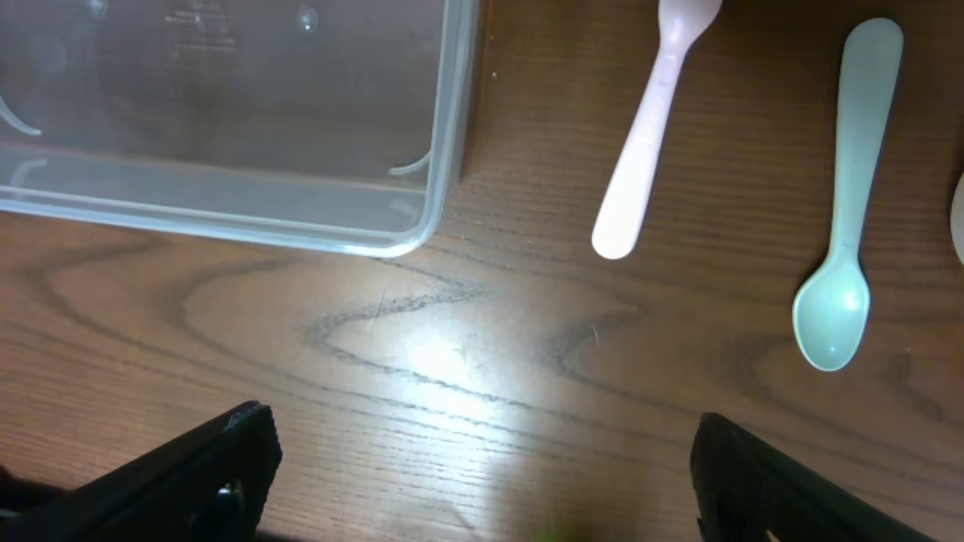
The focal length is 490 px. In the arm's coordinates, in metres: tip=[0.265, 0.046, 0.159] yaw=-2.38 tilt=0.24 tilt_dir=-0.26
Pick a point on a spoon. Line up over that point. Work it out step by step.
Spoon: pixel (832, 306)
Where the gripper would land: (519, 262)
Error right in the picture ≈ 0.152 m
Error up in the picture ≈ -0.013 m
Picture right, in the arm's axes = (cos(yaw), sin(yaw)) = (cos(-2.38), sin(-2.38)) = (-0.724, -0.690)
Picture up, in the arm's axes = (-sin(yaw), cos(yaw)) = (0.690, -0.724)
Move = error right × picture right + error up × picture up = 0.152 × (-0.724, -0.690) + (-0.013) × (0.690, -0.724) = (-0.119, -0.095) m
New position = tip + move = (0.265, 0.046) + (-0.119, -0.095) = (0.146, -0.049) m
Length of the move = √((-0.119)² + (-0.095)²) = 0.152 m
Lined up to begin with (within 0.02 m)? 0.152 ≥ 0.02, so no
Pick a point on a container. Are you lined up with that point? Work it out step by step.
Container: pixel (229, 119)
Where the gripper would land: (519, 262)
Error right in the picture ≈ -0.158 m
Error up in the picture ≈ 0.075 m
Picture right, in the arm's axes = (cos(yaw), sin(yaw)) = (cos(-2.38), sin(-2.38)) = (-0.724, -0.690)
Picture up, in the arm's axes = (-sin(yaw), cos(yaw)) = (0.690, -0.724)
Move = error right × picture right + error up × picture up = -0.158 × (-0.724, -0.690) + 0.075 × (0.690, -0.724) = (0.166, 0.055) m
New position = tip + move = (0.265, 0.046) + (0.166, 0.055) = (0.431, 0.101) m
Length of the move = √(0.166² + 0.055²) = 0.175 m
Lined up (within 0.02 m)? 0.175 ≥ 0.02, so no
